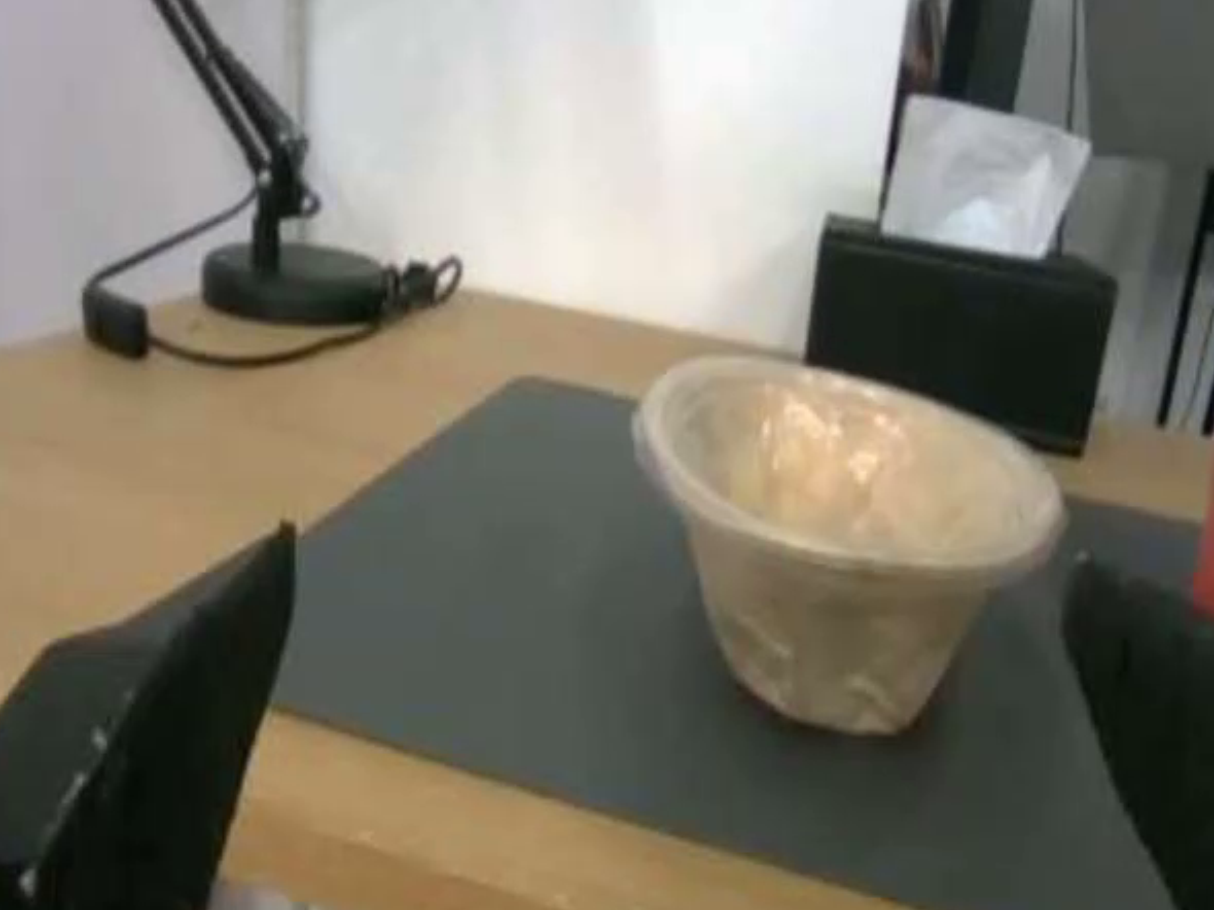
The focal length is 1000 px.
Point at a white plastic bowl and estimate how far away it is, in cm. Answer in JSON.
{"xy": [809, 585], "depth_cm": 29.6}
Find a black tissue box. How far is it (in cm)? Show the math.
Position in the image: (994, 334)
Endpoints: (812, 305), (1101, 362)
Size in the image = sqrt((1101 - 812)**2 + (362 - 305)**2) = 295 px
True size ~ 19.5 cm
Depth = focal length * true size / size in the image = 1000 * 19.5 / 295 = 66.1 cm
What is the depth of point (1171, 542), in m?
0.56
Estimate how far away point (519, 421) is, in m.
0.60
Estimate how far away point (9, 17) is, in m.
0.96
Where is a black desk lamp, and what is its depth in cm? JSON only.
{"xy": [282, 283], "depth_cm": 73.8}
